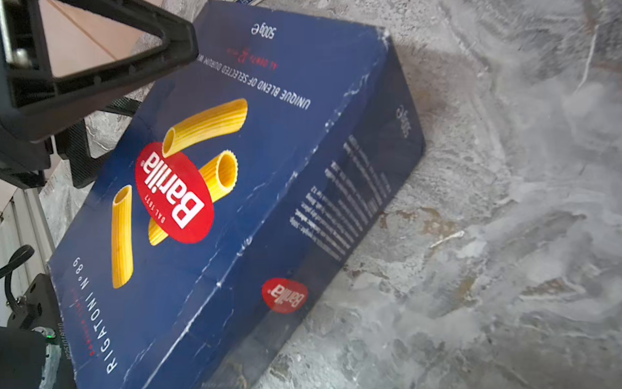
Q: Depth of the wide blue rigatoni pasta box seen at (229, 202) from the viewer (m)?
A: 0.132 meters
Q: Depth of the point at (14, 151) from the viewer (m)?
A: 0.110 meters
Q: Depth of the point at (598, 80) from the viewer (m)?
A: 0.174 meters
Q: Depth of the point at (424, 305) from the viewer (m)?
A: 0.162 meters
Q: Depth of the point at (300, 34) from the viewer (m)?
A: 0.148 meters
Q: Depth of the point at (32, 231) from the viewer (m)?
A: 0.362 meters
